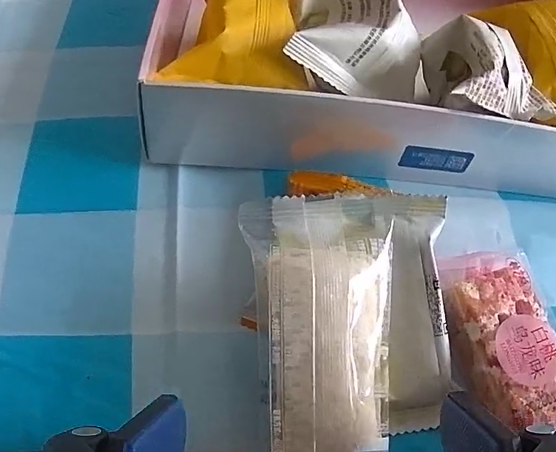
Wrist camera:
Q1. Out of the point at 418,245 and the point at 341,69, which is closer in?
A1. The point at 418,245, it seems.

Q2. Need depth of the point at 449,112 from the camera. Answer in cm.
A2. Approximately 21.1 cm.

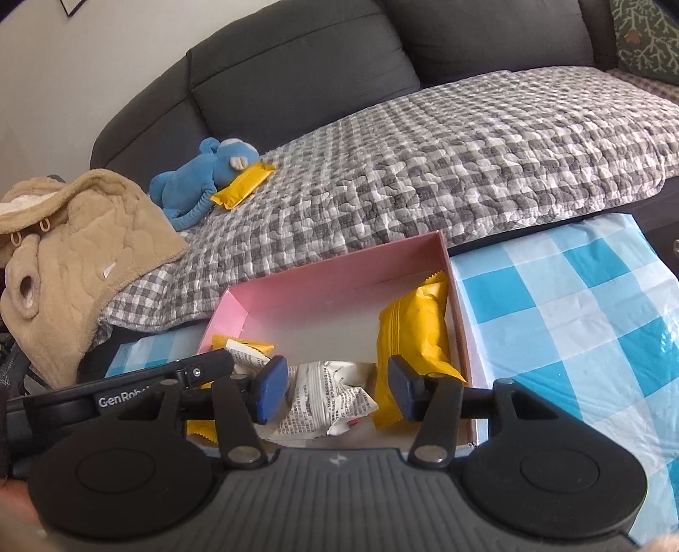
Q3. Out of the point at 167,76 and the point at 461,184, which is closer in?
A3. The point at 461,184, it seems.

Q4. Need depth of the point at 113,65 from the camera. Answer in cm.
A4. Approximately 75.2 cm.

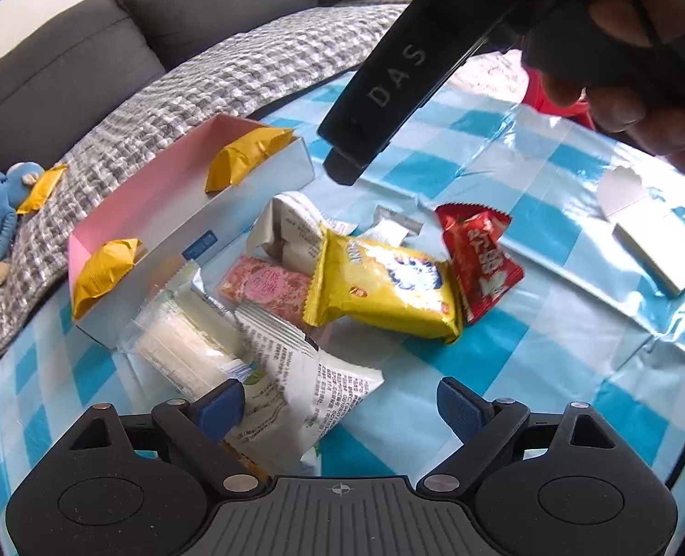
Q5. Out of the point at 440,118 and the point at 472,87, which is closer in?
A5. The point at 440,118, it seems.

Q6. Need depth of the point at 548,267 from the camera. Answer in cm.
A6. Approximately 19.8 cm.

